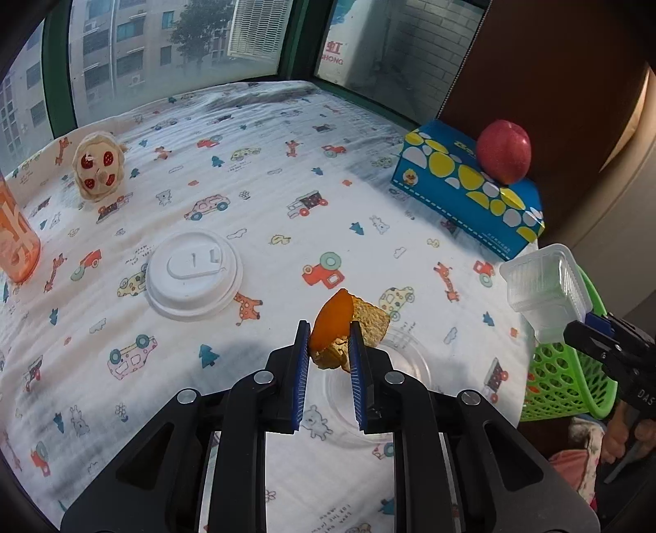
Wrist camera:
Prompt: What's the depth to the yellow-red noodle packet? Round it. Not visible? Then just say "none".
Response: none

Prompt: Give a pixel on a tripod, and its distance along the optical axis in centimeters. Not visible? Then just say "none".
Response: none

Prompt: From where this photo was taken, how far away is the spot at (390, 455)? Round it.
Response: about 15 centimetres

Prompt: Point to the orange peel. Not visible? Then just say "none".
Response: (334, 327)

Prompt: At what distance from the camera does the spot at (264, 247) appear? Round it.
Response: about 24 centimetres

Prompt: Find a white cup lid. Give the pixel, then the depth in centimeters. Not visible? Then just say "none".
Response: (193, 276), 19 centimetres

